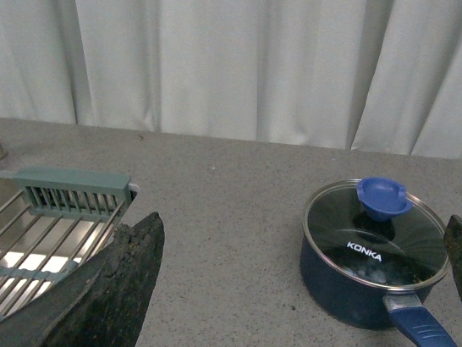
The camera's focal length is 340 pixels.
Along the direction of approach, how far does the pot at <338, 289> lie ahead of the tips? Approximately 16.0 cm.
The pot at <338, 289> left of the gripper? No.
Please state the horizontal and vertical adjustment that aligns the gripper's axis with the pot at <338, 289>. Right by 6.2 cm, down by 22.3 cm.
